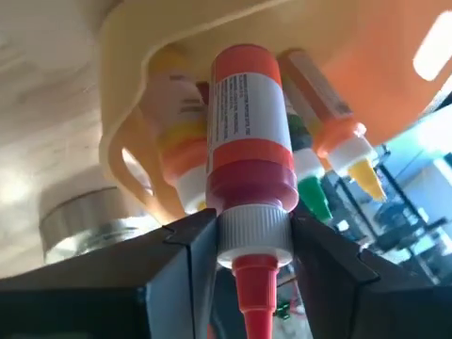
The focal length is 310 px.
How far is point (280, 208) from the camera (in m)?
0.099
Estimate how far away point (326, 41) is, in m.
0.228
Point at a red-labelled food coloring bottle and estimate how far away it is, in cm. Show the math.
Pixel: (250, 187)
Edges: (206, 192), (297, 192)
Size in the image = 297 − 206 = 91 px
Physical size ≈ 3.1 cm
Distance from the camera = focal length × physical size / size in the image = 310 × 3.1 / 91 = 10.6 cm
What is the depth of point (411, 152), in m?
3.640
